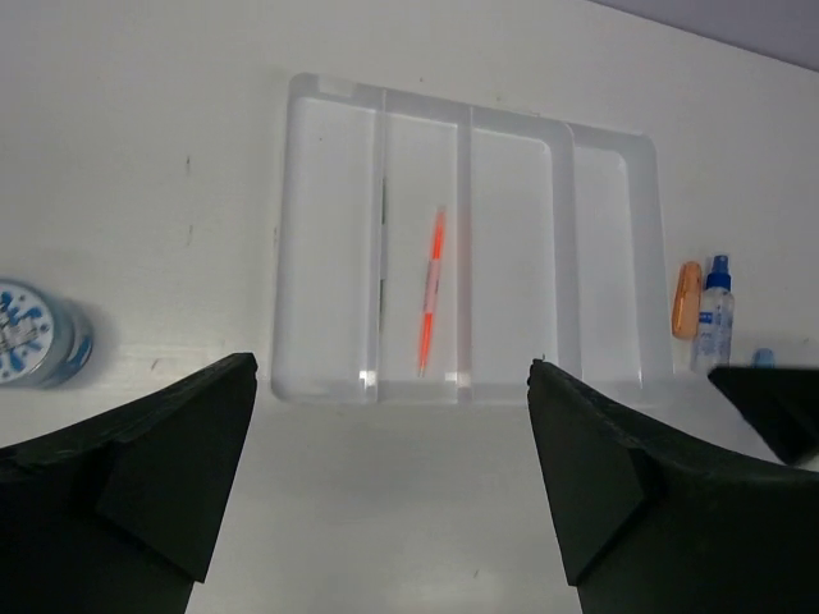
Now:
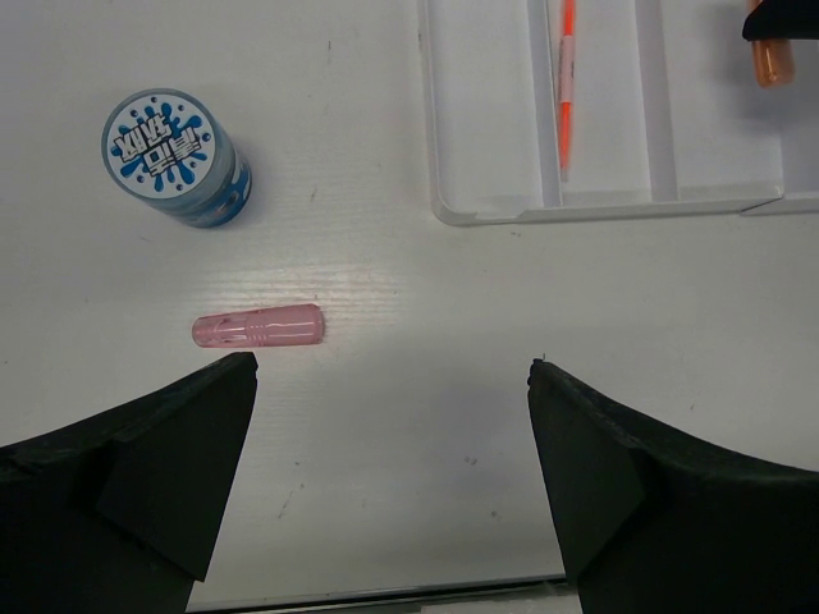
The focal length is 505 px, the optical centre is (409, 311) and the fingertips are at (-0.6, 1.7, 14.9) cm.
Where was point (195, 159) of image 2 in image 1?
[29, 348]
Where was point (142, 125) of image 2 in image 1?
out of view
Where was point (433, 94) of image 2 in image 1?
[280, 286]
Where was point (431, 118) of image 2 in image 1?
[276, 308]
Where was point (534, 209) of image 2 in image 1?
[359, 394]
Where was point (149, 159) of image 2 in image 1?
out of view
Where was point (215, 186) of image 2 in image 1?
[48, 369]
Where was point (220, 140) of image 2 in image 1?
[59, 328]
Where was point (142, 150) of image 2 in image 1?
out of view
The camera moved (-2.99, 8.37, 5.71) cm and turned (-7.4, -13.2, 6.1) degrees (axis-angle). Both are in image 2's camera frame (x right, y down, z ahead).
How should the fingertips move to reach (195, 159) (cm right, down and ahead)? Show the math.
In image 1: (29, 348)
Lens distortion: small
Without the rotation = (29, 348) rotated by (7.4, 13.2, -6.1) degrees = (190, 311)
Parallax in y = 311 - 159 = 152 px
Pixels from centre = 311 - 311 = 0 px
Depth = (focal length × move down - pixels from centre × move ahead) / parallax = (505 × 8.37 - 0 × 5.71) / 152 = (4226.85 - 0) / 152 = 4226.85 / 152 = 27.8 cm
Right of the camera ≈ -11.9 cm
Down from the camera ≈ -8.5 cm
Offset = (right, down, depth) - fingertips = (-11.9, -8.5, 27.8) - (-0.6, 1.7, 14.9) = (-11.3, -10.2, 12.9) cm
Would closing now pinch that exact spot? no
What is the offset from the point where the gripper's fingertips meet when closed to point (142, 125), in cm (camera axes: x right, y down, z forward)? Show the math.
In image 1: out of view, so can't triangulate
Depth ≈ 27.0 cm
Right of the camera ≈ -14.5 cm
Down from the camera ≈ -10.1 cm
Offset = (right, down, depth) - fingertips = (-14.5, -10.1, 27.0) - (-0.6, 1.7, 14.9) = (-13.9, -11.8, 12.1) cm
Would closing now pinch that exact spot? no
